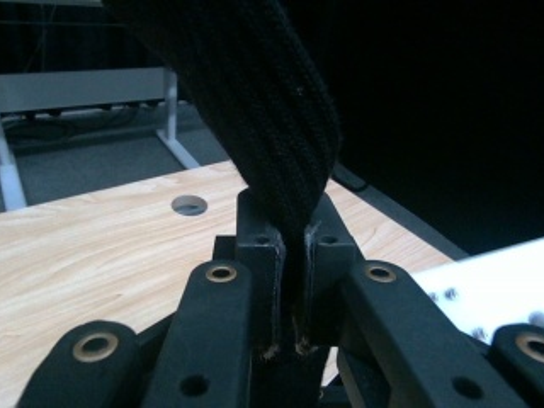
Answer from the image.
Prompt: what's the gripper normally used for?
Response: Grasping and holding objects

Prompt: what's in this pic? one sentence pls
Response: A black robot gripper is pinching a dark ribbed piece of fabric above a light wood-grain tabletop.

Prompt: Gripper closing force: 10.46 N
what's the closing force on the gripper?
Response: The gripper's closing force is 10.46 N.

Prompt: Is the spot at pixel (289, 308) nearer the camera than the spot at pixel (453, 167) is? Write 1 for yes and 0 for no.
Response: 1

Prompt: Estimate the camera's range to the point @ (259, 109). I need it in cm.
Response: From the lens, the point @ (259, 109) is about 7.8cm away.

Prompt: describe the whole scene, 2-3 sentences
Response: A black two-jaw gripper holds a dark, ribbed, knitted item over a light wood-grain table with a round hole in it. A white panel with several holes is at the right edge. Behind the table are a grey floor, another table with pale legs, and a large dark area.

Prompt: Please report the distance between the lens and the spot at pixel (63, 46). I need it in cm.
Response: The picture puts the spot at pixel (63, 46) at a depth of 149.6cm.

